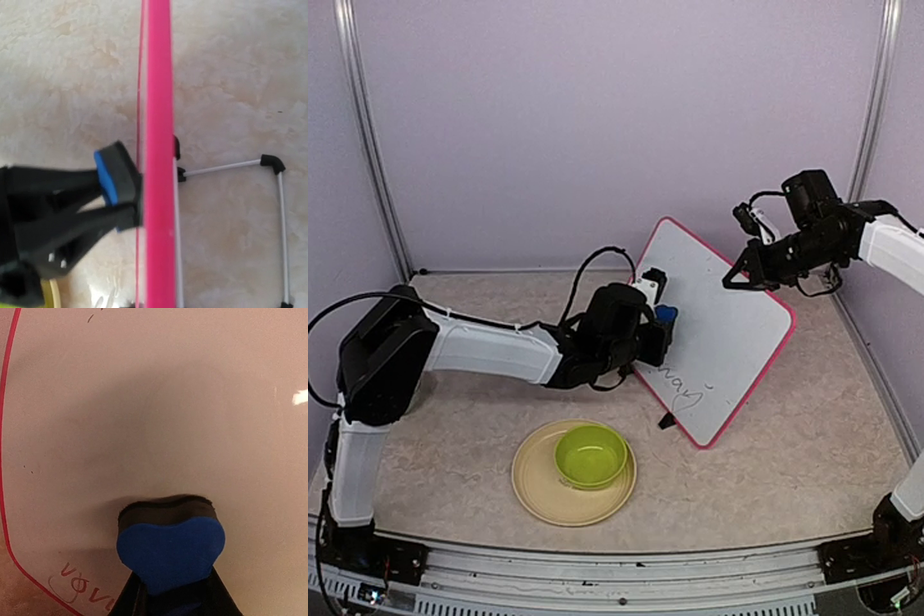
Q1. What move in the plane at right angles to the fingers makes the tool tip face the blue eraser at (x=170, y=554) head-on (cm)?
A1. 0.1 left, 2.6 up

